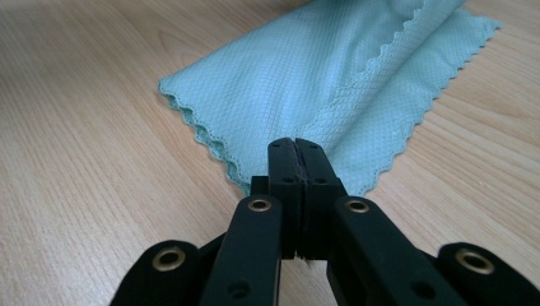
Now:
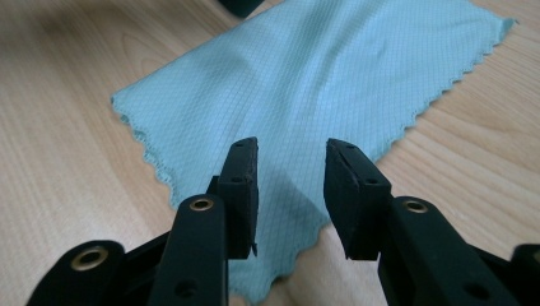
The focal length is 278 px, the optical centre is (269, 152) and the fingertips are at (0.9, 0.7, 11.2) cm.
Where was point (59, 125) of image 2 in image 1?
[110, 111]
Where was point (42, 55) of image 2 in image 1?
[85, 49]
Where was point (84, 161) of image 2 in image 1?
[139, 142]
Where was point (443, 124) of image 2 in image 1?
[462, 110]
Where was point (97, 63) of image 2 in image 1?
[138, 56]
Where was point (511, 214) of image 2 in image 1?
[533, 185]
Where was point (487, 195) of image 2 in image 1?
[509, 169]
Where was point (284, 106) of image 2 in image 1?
[317, 89]
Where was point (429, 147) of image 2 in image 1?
[452, 129]
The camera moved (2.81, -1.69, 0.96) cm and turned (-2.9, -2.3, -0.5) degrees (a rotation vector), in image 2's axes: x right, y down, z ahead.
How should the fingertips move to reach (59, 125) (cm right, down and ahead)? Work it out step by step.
In image 1: (110, 111)
Lens distortion: small
Without the rotation = (110, 111) rotated by (2.9, 2.3, 0.5) degrees = (124, 96)
Shift in x = 124 - 59 = 65 px
Pixels from centre = 124 - 269 = -145 px
Depth = (focal length × move right - pixels from centre × move ahead) / shift = (278 × 2.81 - (-145) × 0.96) / 65 = (781.18 - (-139.2)) / 65 = 920.38 / 65 = 14.2 cm
Right of the camera ≈ -10.9 cm
Down from the camera ≈ -1.4 cm
From the fingertips = (right, down, depth) - fingertips = (-10.9, -1.4, 14.2) - (0.9, 0.7, 11.2) = (-11.8, -2.1, 3.0) cm
Between the fingers? no
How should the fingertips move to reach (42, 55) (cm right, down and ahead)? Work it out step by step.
In image 1: (85, 49)
Lens distortion: small
Without the rotation = (85, 49) rotated by (2.9, 2.3, 0.5) degrees = (98, 34)
Shift in x = 98 - 42 = 56 px
Pixels from centre = 98 - 269 = -171 px
Depth = (focal length × move right - pixels from centre × move ahead) / shift = (278 × 2.81 - (-171) × 0.96) / 56 = (781.18 - (-164.16)) / 56 = 945.34 / 56 = 16.9 cm
Right of the camera ≈ -14.0 cm
Down from the camera ≈ -6.0 cm
From the fingertips = (right, down, depth) - fingertips = (-14.0, -6.0, 16.9) - (0.9, 0.7, 11.2) = (-14.9, -6.7, 5.7) cm
Between the fingers? no
